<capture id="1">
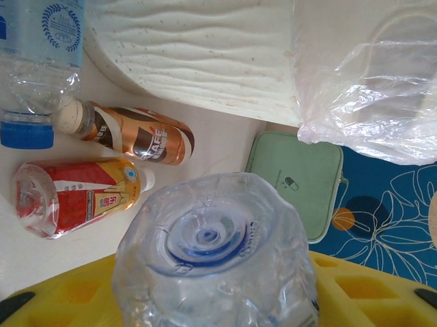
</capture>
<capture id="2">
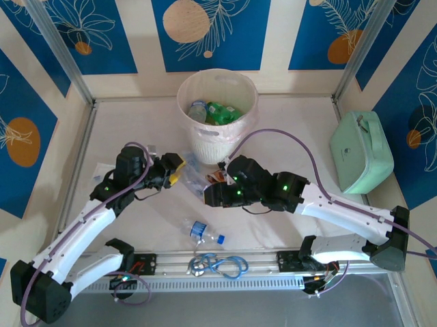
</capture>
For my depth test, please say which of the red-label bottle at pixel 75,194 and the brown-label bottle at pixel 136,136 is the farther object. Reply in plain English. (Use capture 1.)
The brown-label bottle is the farther one.
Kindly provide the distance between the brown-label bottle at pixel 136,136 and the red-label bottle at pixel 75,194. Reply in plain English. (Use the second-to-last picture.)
Somewhere around 85mm.
